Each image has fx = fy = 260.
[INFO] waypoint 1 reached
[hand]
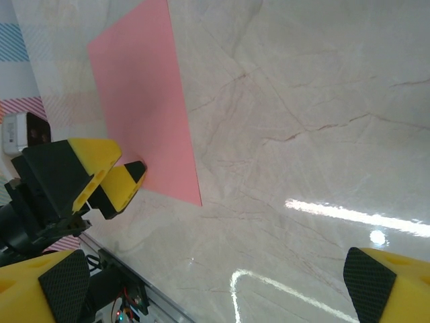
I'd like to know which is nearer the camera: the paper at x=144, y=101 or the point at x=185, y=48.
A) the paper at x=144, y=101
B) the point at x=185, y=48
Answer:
B) the point at x=185, y=48
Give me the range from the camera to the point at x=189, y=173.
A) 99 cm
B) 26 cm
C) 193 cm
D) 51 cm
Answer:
B) 26 cm
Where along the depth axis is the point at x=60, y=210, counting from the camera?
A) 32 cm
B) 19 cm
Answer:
B) 19 cm
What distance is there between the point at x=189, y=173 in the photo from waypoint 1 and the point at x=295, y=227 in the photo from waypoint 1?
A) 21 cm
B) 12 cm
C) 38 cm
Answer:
B) 12 cm
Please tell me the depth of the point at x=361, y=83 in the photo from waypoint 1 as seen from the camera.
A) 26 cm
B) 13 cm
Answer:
B) 13 cm
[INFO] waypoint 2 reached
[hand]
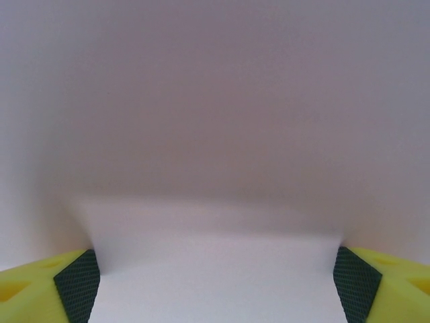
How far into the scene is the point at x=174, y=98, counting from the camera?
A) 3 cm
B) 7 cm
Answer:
B) 7 cm
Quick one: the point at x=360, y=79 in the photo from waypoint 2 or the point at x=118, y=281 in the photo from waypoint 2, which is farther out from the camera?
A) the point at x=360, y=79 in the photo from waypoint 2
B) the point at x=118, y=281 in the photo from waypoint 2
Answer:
B) the point at x=118, y=281 in the photo from waypoint 2
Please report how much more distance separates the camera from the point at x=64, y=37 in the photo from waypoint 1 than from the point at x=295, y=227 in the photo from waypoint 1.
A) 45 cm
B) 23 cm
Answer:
B) 23 cm
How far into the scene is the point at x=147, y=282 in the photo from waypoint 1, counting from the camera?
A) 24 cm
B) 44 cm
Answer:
B) 44 cm
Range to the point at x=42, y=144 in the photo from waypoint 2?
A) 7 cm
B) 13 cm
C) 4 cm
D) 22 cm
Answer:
A) 7 cm
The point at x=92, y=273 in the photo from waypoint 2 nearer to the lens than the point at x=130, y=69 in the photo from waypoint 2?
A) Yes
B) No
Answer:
B) No
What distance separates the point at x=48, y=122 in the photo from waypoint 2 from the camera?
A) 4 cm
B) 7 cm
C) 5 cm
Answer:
B) 7 cm
